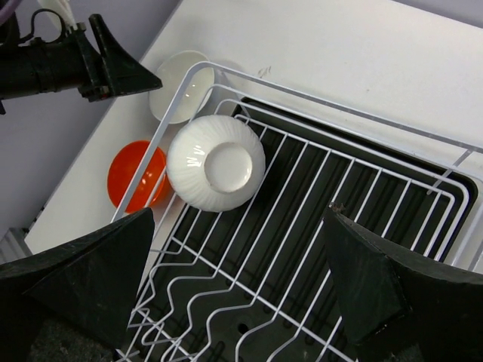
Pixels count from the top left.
The white bowl at pixel (215, 162): how wide (cm)?
10.9 cm.
Camera distance of the white bowl at pixel (215, 162) (cm)?
30.7 cm.
